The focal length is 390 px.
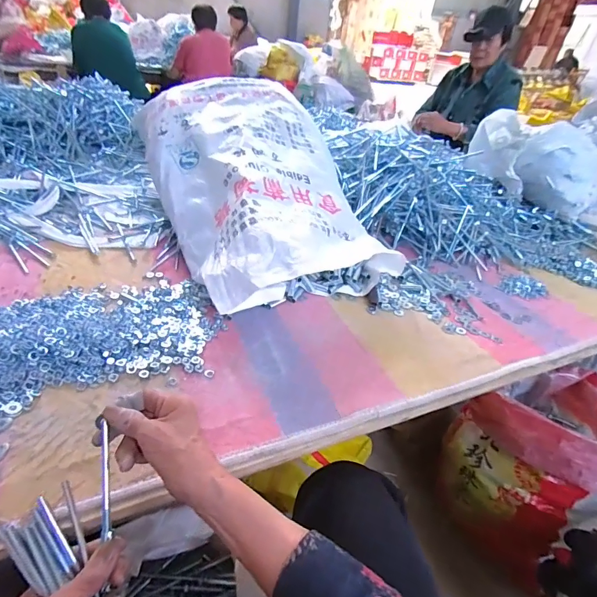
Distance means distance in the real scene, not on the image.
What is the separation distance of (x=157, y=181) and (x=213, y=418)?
58.4 centimetres

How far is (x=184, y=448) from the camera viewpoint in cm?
34.7

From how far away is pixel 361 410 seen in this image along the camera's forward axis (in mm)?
543

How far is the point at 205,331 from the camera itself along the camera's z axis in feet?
2.101

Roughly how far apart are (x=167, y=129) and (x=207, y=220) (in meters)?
0.287

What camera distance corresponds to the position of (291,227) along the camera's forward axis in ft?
2.201

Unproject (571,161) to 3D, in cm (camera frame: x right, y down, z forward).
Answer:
(77.6, -38.8, 109.9)

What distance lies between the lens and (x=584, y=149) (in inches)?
42.98

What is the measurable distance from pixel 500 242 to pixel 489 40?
1.378 meters

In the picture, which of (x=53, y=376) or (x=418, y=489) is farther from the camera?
(x=418, y=489)

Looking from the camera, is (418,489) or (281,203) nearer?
(281,203)

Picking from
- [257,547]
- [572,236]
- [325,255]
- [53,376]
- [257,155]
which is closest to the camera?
[257,547]

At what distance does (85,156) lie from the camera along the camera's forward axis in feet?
3.927

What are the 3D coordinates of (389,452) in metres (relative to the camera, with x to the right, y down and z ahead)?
(0.238, 0.402, 1.014)

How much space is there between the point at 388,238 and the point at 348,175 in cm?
20.4

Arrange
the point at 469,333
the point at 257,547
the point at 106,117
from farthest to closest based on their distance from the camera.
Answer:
the point at 106,117
the point at 469,333
the point at 257,547

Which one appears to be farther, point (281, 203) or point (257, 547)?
point (281, 203)

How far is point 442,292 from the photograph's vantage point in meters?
0.802

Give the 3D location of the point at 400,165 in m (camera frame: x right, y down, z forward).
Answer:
(0.261, -0.340, 0.991)

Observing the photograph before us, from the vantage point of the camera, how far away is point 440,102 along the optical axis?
2.061m

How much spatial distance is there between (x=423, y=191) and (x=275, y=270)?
0.540 m

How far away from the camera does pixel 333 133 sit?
117.6 centimetres

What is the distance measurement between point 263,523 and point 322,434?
18.6cm
